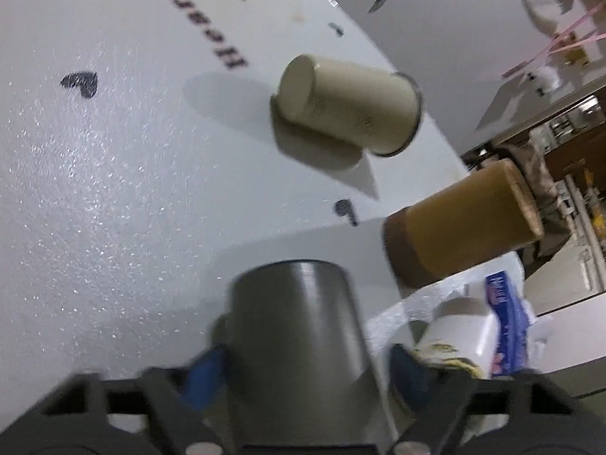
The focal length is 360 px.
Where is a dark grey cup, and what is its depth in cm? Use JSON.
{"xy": [299, 341], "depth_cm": 11.8}
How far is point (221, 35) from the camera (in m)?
0.249
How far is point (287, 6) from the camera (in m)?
0.351
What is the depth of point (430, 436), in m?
0.060
